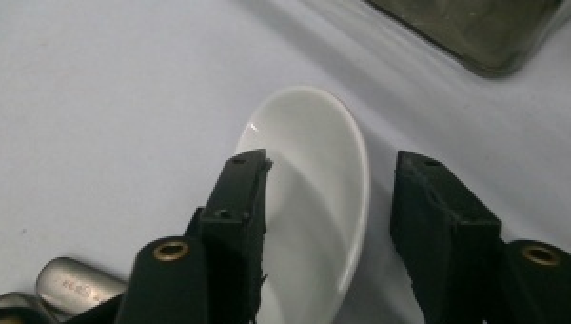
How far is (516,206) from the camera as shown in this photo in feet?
0.351

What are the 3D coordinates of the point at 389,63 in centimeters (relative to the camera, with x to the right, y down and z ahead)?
(3.3, -3.1, 13.0)

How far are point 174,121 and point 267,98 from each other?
0.102 feet

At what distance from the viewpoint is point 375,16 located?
139 millimetres

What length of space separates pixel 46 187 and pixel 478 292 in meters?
0.123

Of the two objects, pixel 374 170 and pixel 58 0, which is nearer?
pixel 374 170

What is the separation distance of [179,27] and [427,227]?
0.379 feet

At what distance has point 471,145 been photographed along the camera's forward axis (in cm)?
11.5

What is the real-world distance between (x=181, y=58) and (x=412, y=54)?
7.7cm

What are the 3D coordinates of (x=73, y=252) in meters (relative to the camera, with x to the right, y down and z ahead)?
(-0.060, 0.026, 0.118)

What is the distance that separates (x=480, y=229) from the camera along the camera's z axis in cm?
6.3

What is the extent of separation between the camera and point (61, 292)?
0.366 feet

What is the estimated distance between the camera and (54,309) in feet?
0.364

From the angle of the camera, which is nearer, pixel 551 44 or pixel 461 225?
pixel 461 225

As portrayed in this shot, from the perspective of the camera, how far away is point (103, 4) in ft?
0.524

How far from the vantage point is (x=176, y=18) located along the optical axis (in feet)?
0.496
